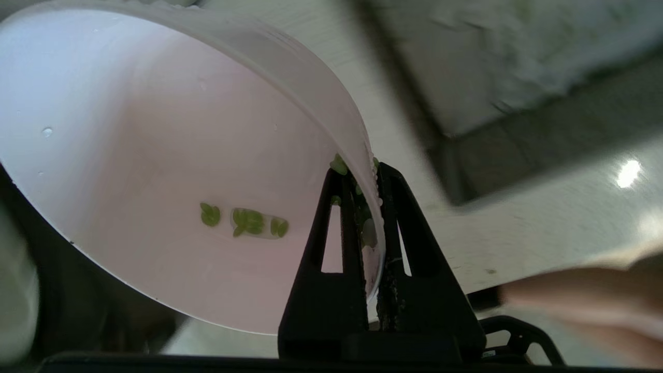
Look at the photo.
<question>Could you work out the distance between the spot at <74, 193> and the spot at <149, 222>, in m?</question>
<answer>around 0.04 m</answer>
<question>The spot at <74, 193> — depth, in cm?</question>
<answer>around 15 cm</answer>
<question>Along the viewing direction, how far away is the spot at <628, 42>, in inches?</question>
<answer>around 16 in</answer>
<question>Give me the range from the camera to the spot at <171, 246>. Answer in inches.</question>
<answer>around 7 in</answer>
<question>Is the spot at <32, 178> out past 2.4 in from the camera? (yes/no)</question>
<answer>yes</answer>
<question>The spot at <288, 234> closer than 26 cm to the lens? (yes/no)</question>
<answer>yes</answer>
